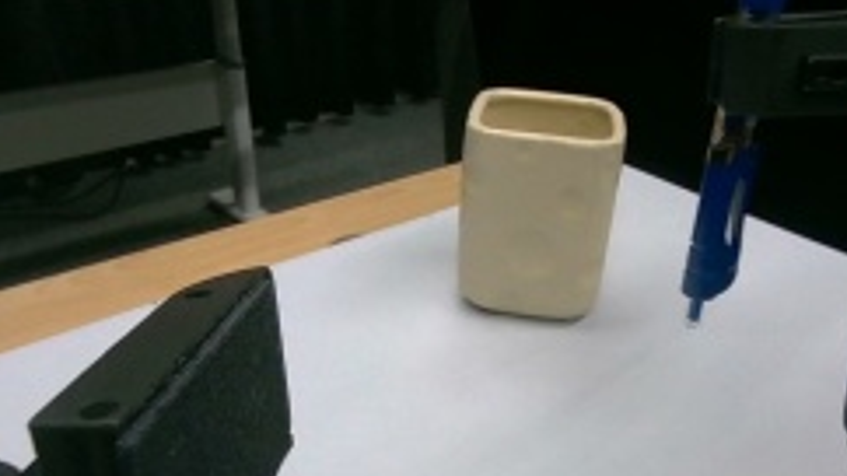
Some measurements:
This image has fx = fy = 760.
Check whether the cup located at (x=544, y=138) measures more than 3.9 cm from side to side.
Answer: Yep
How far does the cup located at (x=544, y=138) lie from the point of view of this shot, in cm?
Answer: 37.0 cm
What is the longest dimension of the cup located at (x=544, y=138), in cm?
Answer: 12.4 cm
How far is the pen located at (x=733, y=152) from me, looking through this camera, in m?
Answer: 0.219 m
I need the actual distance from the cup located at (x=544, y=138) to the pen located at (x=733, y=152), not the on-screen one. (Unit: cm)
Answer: 16.5 cm
